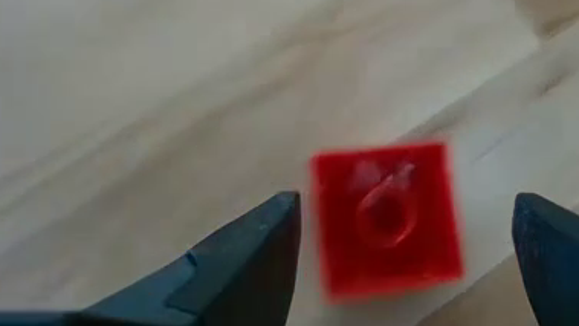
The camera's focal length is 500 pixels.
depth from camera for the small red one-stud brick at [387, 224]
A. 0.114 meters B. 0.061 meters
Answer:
A
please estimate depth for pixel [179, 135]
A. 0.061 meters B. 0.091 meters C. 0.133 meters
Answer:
C
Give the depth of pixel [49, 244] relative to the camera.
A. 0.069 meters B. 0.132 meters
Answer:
B
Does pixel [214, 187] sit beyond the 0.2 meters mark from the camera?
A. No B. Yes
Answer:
A
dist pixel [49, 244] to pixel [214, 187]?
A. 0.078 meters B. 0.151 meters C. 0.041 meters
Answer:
C
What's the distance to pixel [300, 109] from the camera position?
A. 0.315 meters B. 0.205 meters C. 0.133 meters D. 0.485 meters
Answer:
C
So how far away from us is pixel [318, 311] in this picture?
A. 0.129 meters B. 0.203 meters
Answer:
A
